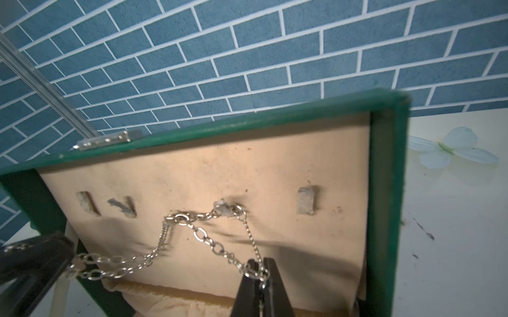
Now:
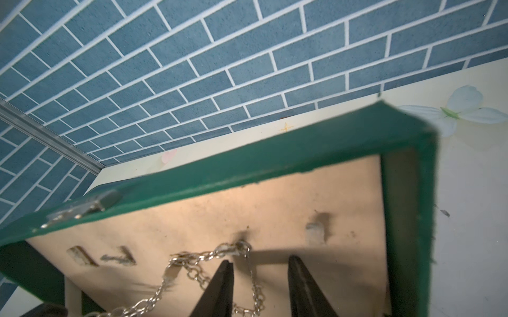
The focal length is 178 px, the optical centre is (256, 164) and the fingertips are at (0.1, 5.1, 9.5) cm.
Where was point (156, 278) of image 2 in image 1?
[154, 237]
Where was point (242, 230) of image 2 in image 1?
[241, 193]
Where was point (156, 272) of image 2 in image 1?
[154, 230]
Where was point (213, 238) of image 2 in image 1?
[213, 198]
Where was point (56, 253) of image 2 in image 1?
[65, 195]
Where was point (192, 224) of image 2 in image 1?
[196, 181]
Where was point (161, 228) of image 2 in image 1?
[168, 181]
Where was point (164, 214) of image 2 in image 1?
[173, 166]
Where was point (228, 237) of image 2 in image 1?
[227, 197]
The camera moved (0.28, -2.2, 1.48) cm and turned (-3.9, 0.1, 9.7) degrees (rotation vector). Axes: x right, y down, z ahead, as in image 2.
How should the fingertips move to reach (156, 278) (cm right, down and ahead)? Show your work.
Match in image 1: (154, 237)
Lens distortion: small
With the camera's turn undone = (154, 237) rotated by (3.9, -0.1, -9.7) degrees = (169, 239)
Shift in y = 239 − 278 = -39 px
Pixels from centre = 239 − 164 = 75 px
Depth = (focal length × move down − pixels from centre × move ahead) / shift = (178 × (-2.2) − 75 × 1.48) / (-39) = (-391.6 − 111) / (-39) = -502.6 / (-39) = 12.9 cm
Right of the camera ≈ -7.2 cm
Down from the camera ≈ 7.8 cm
From the fingertips = (right, down, depth) − fingertips = (-7.2, 7.8, 12.9) − (0.1, 5.1, 9.5) = (-7.3, 2.7, 3.4) cm
Would closing now pinch that exact spot? no
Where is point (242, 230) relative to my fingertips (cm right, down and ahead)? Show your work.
Match in image 1: (241, 193)
Lens distortion: small
With the camera's turn undone = (241, 193) rotated by (3.9, -0.1, -9.7) degrees = (245, 183)
Shift in y = 183 − 230 = -47 px
Pixels from centre = 183 − 164 = 19 px
Depth = (focal length × move down − pixels from centre × move ahead) / shift = (178 × (-2.2) − 19 × 1.48) / (-47) = (-391.6 − 28.12) / (-47) = -419.72 / (-47) = 8.9 cm
Right of the camera ≈ -0.7 cm
Down from the camera ≈ 3.1 cm
From the fingertips = (right, down, depth) − fingertips = (-0.7, 3.1, 8.9) − (0.1, 5.1, 9.5) = (-0.8, -2.0, -0.6) cm
Would closing now pinch that exact spot? no
